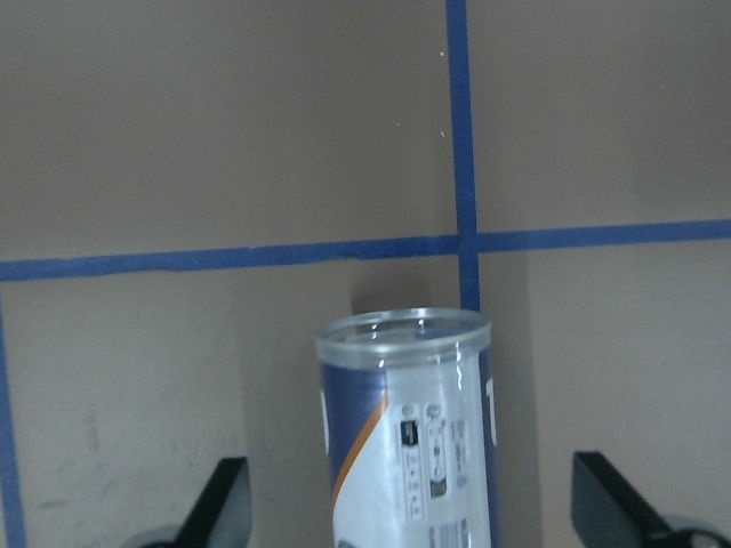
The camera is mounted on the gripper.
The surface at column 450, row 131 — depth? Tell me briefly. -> Close to 26.7 cm.
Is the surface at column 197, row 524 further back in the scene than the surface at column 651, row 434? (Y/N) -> N
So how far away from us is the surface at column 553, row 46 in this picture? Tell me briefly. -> 26.5 cm, roughly.
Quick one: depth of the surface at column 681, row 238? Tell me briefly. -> 27.5 cm.
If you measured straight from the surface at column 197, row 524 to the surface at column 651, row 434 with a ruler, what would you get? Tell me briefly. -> Straight line: 26.0 cm.
